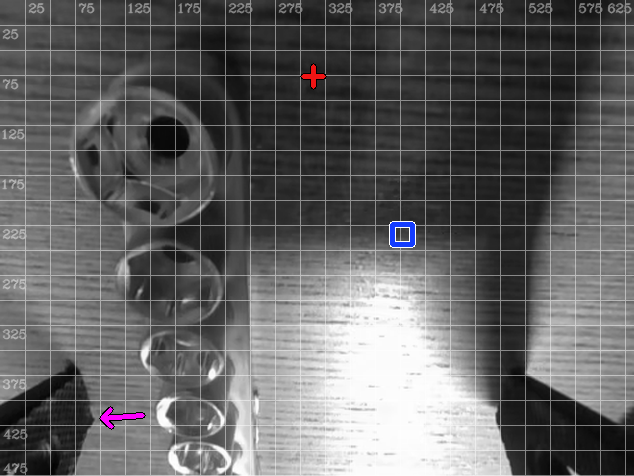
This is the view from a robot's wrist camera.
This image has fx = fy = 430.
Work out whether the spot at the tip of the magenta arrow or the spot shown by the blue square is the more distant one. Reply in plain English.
Seen from the camera, of the spot at the tip of the magenta arrow and the spot shown by the blue square the further one is the spot at the tip of the magenta arrow.
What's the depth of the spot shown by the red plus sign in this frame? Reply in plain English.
Measured from the camera, the spot shown by the red plus sign is 6.2 cm away.
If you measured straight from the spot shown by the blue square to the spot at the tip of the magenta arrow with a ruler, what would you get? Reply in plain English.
The estimated distance from the spot at the tip of the magenta arrow to the spot shown by the blue square is 8.3 cm.
